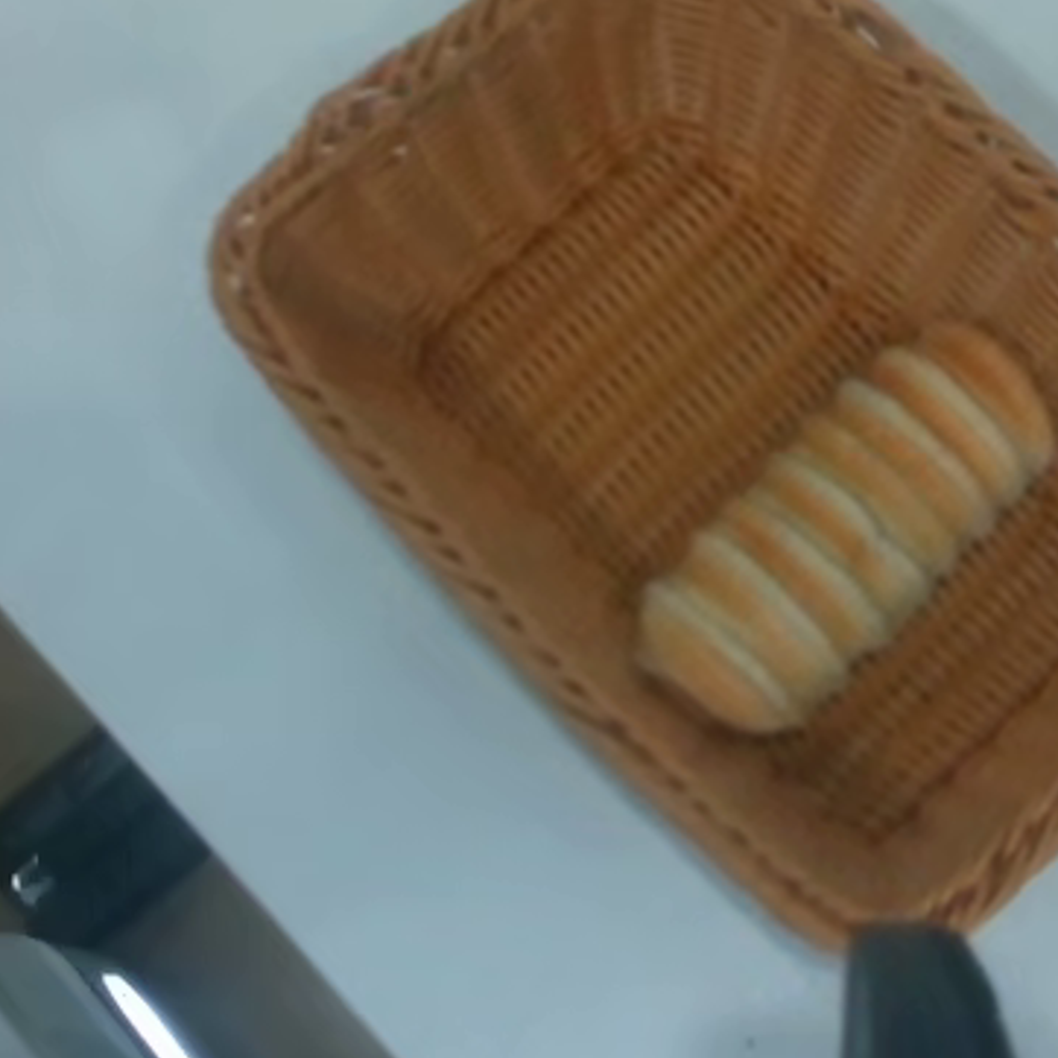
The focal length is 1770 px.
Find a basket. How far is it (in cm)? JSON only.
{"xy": [492, 144], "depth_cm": 56.6}
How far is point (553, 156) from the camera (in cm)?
58.8
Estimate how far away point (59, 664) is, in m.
0.589
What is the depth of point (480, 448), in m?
0.583
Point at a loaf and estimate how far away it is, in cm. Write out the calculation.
Pixel: (849, 568)
Edges: (684, 701), (1012, 360)
Size in the image = sqrt((1012 - 684)^2 + (701 - 360)^2) = 473 px
Physical size: about 14.1 cm
Depth = focal length * physical size / size in the image = 1770 * 14.1 / 473 = 52.8 cm
